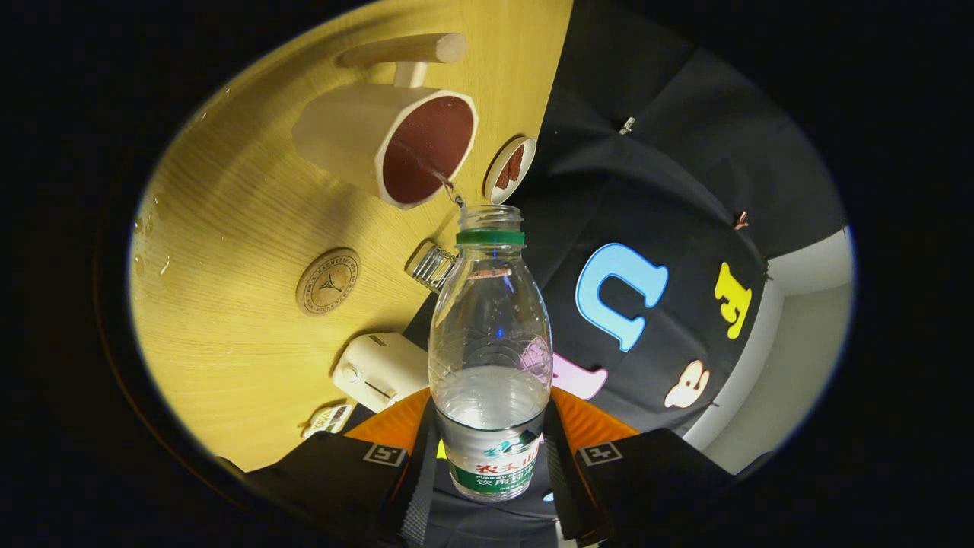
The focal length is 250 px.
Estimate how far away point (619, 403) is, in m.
0.671
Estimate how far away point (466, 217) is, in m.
0.099
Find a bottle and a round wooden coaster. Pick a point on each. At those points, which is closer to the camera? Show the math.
Bottle: at (491, 328), depth ≈ 9.2 cm
Round wooden coaster: at (329, 278), depth ≈ 22.7 cm
Comparison: 9.2 < 22.7
Answer: bottle
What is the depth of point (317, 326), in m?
0.245
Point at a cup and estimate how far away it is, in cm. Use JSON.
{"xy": [383, 134], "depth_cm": 7.5}
